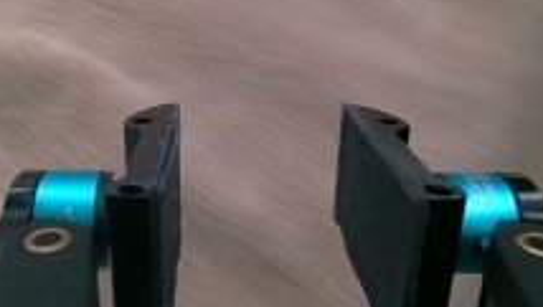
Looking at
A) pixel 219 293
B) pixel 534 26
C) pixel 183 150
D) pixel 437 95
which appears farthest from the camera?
pixel 534 26

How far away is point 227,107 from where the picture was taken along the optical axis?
0.671 feet

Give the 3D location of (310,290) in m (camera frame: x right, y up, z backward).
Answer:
(0.011, -0.041, -0.170)

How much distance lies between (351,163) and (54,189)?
0.176 feet

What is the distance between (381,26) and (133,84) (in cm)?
10.5

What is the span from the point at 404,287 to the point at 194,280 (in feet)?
0.33

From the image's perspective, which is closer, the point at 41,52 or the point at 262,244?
the point at 262,244

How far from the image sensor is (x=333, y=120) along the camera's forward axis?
205 millimetres

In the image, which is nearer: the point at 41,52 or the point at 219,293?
the point at 219,293

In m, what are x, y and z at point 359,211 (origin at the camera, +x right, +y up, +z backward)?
(0.015, -0.010, -0.099)

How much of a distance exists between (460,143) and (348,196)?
0.11 m

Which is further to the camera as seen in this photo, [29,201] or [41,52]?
[41,52]

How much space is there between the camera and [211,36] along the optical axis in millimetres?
223

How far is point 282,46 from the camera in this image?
223 mm

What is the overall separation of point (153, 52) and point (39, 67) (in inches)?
1.81

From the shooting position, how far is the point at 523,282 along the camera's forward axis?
68 millimetres

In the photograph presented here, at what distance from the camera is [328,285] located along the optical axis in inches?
6.76

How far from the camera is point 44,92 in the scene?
202mm

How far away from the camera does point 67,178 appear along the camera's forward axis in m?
0.08

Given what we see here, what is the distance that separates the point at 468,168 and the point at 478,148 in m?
0.01

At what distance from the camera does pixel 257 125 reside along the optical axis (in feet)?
0.66

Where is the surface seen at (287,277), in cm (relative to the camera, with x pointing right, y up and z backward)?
(0.4, -3.8, -17.2)

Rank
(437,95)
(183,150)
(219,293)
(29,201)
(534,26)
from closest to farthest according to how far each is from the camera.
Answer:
(29,201), (219,293), (183,150), (437,95), (534,26)
